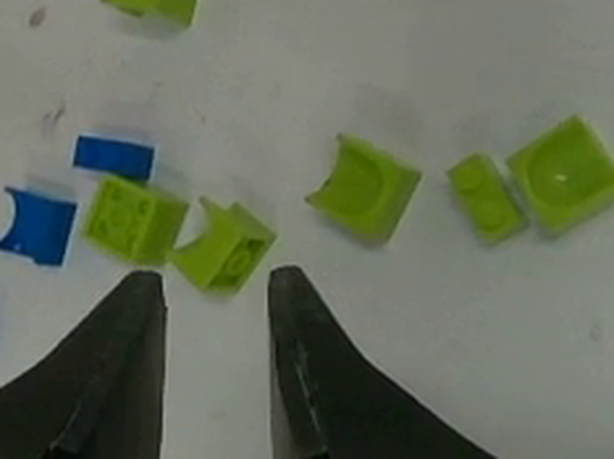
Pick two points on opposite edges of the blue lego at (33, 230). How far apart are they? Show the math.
Actual span ~ 1.5 cm
Edge pixels: (26, 256), (43, 195)
Span in the image = sqrt((43 - 26)**2 + (256 - 195)**2) = 63 px
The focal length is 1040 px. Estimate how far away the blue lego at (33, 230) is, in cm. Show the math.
Depth = focal length * actual span / span in the image = 1040 * 1.5 / 63 = 24.8 cm
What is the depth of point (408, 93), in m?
0.22
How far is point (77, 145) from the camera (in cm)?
24.4
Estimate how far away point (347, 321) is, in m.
0.22
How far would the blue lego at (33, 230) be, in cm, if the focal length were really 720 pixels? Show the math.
Depth = focal length * actual span / span in the image = 720 * 1.5 / 63 = 17.1 cm
